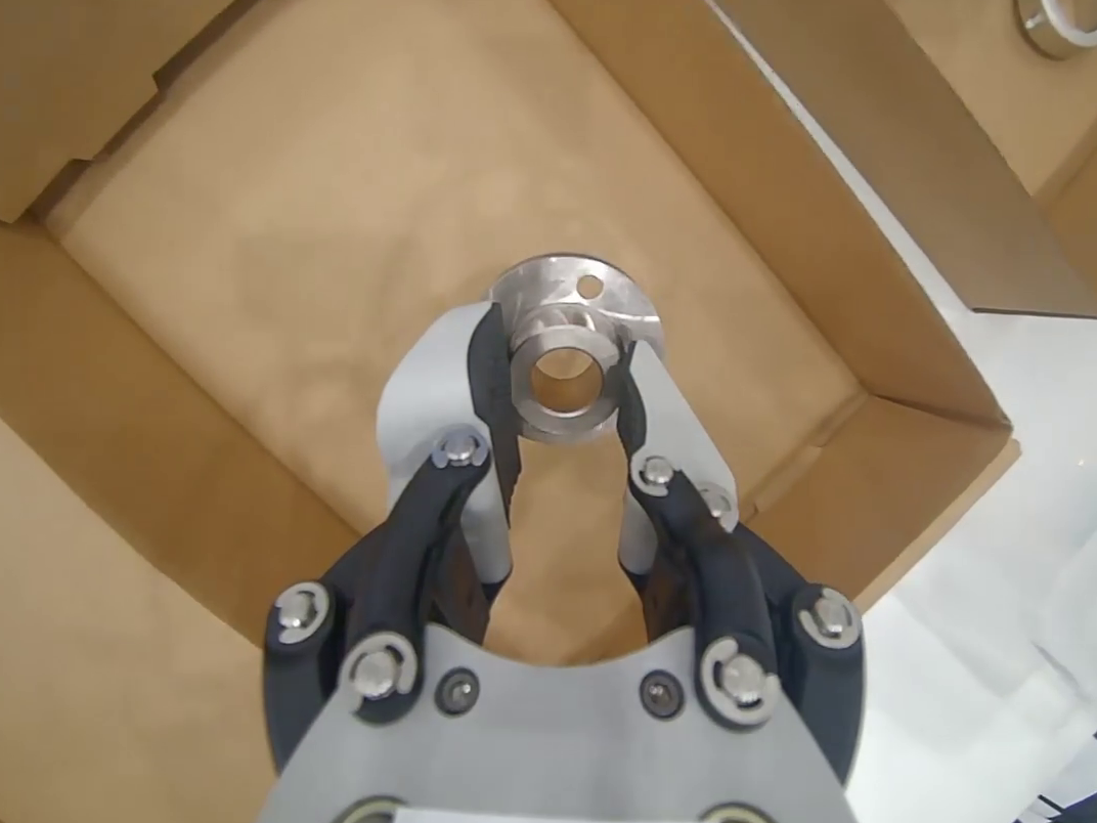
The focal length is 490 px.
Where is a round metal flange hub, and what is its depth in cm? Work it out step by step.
Pixel: (582, 309)
Opposite edges: (563, 254), (602, 431)
Size in the image = √((602 − 563)² + (431 − 254)²) = 181 px
Actual size ≈ 5.1 cm
Distance from the camera = focal length × actual size / size in the image = 490 × 5.1 / 181 = 13.8 cm
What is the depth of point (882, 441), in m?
0.191
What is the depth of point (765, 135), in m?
0.165
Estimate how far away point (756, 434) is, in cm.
21.3
